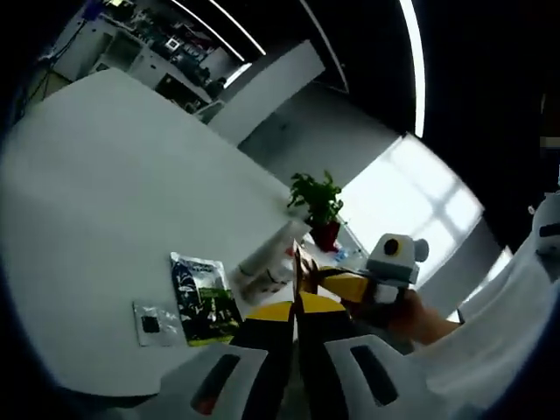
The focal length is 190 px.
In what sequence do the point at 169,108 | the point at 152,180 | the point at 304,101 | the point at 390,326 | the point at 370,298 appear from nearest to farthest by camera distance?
the point at 370,298, the point at 390,326, the point at 152,180, the point at 169,108, the point at 304,101

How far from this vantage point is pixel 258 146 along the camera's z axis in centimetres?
357.6

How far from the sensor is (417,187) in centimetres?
202.3

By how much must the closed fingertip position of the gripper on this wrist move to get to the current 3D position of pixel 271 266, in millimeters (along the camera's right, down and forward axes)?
(-20, 57, 213)

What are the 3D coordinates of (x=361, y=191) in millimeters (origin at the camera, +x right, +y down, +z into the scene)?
(1103, -259, 2456)

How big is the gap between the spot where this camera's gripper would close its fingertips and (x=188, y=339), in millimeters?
192

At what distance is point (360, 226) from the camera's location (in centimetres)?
234.0

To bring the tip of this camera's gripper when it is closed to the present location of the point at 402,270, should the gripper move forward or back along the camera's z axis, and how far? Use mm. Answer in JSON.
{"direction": "forward", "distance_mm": 82}

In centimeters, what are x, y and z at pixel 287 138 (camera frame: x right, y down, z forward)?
(6.6, -132.5, 329.8)

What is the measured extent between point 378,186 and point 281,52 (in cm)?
259.4

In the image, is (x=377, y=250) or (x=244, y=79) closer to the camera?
(x=377, y=250)

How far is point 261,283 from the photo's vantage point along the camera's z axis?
0.328 m

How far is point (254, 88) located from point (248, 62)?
3313 millimetres

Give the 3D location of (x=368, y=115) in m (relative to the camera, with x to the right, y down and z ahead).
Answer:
(1.462, -1.610, 2.658)

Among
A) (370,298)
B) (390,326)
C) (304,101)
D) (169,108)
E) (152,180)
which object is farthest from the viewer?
(304,101)

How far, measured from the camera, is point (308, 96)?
3376 mm

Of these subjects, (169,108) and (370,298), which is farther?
(169,108)

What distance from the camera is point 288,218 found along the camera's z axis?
1037 millimetres

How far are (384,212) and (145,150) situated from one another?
8.259 feet

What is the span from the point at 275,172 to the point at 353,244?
1811mm

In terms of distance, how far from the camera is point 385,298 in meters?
0.166

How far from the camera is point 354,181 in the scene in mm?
2544

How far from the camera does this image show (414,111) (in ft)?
6.757

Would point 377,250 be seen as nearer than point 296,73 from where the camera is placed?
Yes

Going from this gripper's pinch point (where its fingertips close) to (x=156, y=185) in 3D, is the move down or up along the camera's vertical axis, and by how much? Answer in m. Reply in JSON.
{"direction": "up", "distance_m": 0.104}

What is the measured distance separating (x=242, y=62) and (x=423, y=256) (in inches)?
243.99

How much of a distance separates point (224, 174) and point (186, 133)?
26.8cm
